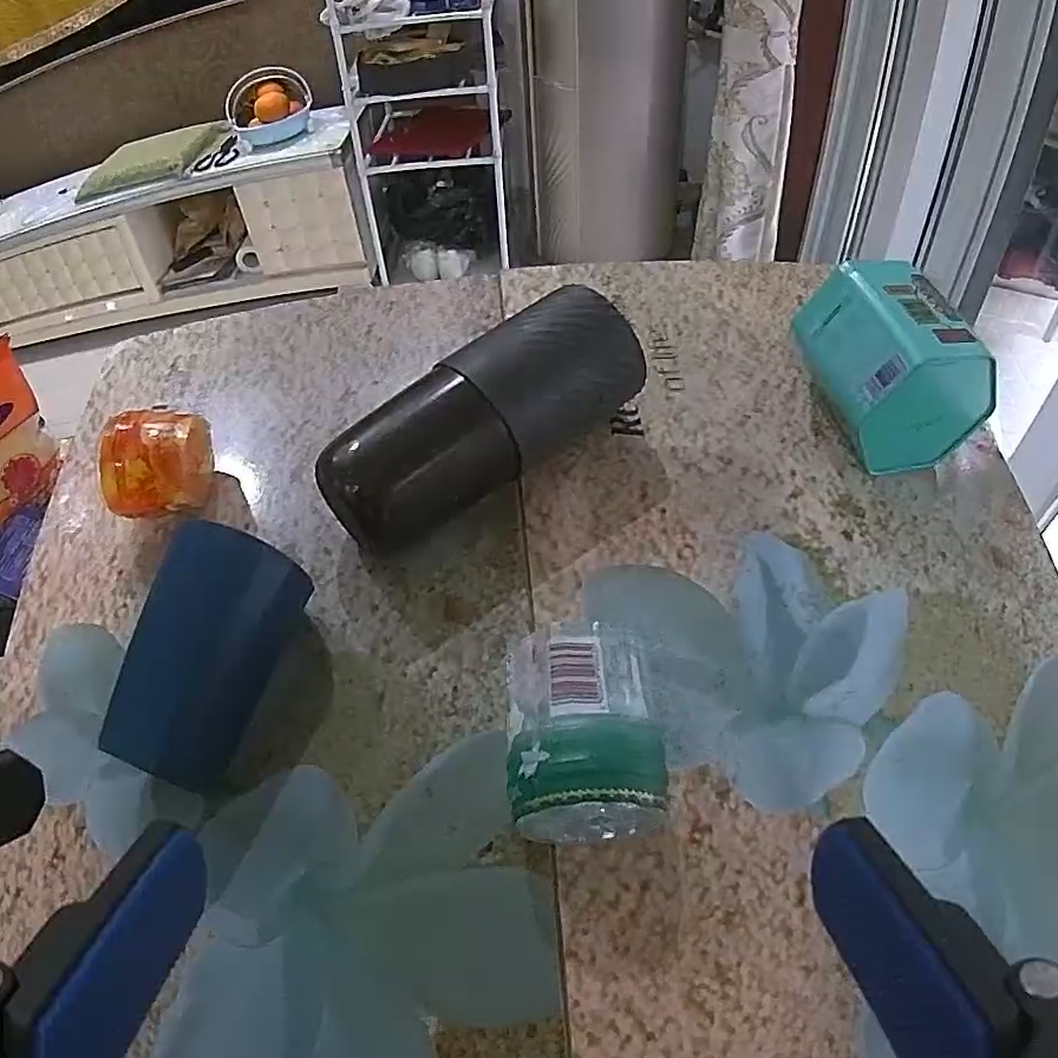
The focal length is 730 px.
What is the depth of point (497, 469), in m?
0.36
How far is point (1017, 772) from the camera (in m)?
0.30
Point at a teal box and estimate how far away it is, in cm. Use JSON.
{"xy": [908, 378], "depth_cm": 32.1}
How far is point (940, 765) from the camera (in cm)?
30.7
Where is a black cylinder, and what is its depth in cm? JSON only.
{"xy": [561, 363], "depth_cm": 35.5}
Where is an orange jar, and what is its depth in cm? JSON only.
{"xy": [154, 452], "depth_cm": 36.5}
